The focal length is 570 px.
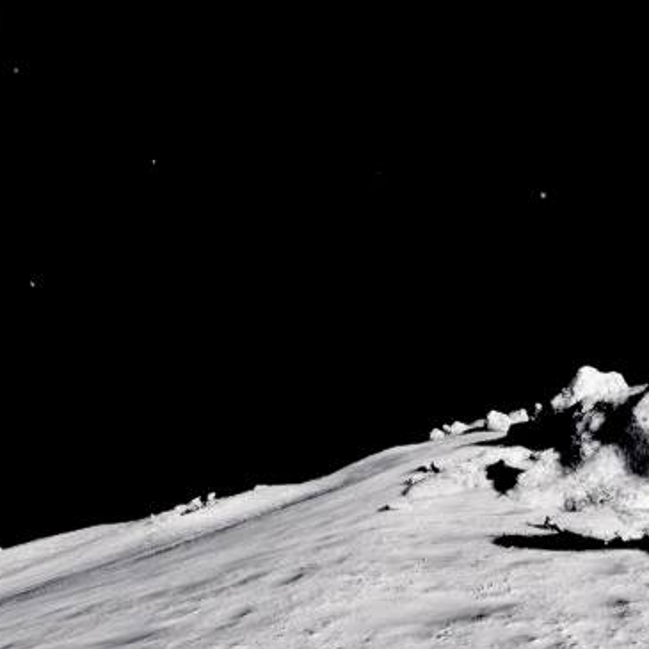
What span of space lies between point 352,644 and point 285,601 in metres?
1.91

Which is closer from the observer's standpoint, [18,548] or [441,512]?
[441,512]

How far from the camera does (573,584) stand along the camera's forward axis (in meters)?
6.31

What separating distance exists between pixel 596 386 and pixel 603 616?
14.0 metres

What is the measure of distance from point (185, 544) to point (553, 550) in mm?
12907

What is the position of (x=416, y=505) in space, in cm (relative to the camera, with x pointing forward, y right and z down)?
(1207, 198, 407)

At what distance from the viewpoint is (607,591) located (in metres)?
5.94

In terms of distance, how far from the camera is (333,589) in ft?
22.4

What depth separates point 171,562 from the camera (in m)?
12.5

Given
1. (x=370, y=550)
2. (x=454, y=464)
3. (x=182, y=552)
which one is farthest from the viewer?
(x=454, y=464)

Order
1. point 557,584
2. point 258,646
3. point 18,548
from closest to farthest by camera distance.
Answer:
point 258,646 → point 557,584 → point 18,548

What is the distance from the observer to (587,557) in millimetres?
7525

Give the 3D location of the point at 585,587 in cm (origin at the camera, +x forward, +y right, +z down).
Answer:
(613, 285, 296)

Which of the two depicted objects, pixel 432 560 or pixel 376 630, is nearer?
pixel 376 630

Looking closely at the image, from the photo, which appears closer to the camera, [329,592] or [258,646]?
[258,646]

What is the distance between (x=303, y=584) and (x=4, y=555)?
195 ft

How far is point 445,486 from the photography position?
538 inches

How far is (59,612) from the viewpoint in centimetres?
924

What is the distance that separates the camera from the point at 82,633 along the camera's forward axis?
7.33m

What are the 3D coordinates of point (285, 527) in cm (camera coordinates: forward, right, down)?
(1346, -99, 517)

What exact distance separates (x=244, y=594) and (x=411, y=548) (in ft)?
9.24

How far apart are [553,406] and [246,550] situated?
11.2 meters

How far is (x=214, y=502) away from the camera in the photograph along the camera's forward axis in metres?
51.2
